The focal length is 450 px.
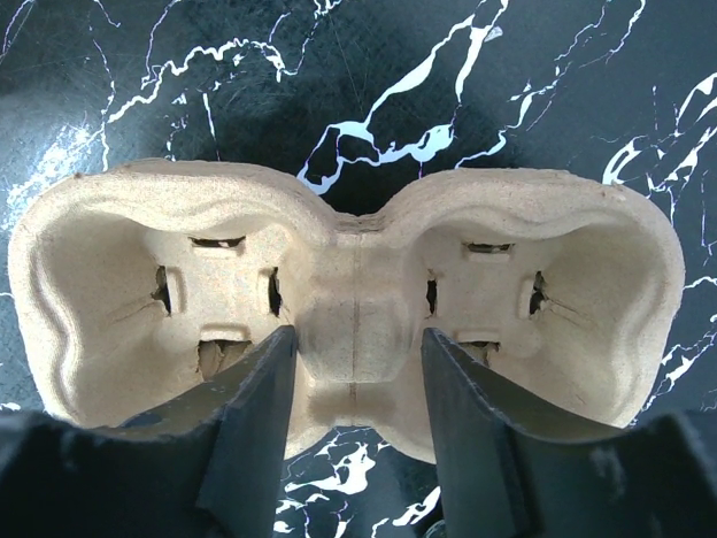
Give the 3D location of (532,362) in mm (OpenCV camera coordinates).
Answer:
(73, 40, 188)

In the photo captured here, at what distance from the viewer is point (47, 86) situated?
186mm

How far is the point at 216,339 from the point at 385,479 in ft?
0.481

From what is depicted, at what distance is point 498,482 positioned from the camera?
6.1 cm

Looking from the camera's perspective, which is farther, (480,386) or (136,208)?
(136,208)

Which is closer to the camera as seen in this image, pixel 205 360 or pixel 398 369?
pixel 398 369

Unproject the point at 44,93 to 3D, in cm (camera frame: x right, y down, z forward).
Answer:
(-13.0, -7.3, 18.7)

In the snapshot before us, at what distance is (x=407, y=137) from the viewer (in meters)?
0.199

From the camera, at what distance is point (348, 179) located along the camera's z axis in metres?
0.204

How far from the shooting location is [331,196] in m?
0.207

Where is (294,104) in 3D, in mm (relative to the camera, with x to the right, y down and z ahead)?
(-27, -70, 192)

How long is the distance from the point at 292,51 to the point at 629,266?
151mm

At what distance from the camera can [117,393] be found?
165mm

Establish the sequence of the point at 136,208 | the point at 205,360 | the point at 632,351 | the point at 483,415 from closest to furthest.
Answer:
the point at 483,415
the point at 136,208
the point at 632,351
the point at 205,360

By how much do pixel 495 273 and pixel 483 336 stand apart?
28mm

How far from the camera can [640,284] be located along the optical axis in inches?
5.78

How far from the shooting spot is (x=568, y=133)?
20.1 centimetres

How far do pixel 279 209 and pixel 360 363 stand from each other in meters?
0.055

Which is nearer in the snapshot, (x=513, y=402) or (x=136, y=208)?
(x=513, y=402)

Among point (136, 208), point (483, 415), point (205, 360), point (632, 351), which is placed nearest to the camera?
point (483, 415)

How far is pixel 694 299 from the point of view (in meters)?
0.233

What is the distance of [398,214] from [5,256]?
0.194 m

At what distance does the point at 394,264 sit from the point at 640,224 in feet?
0.253
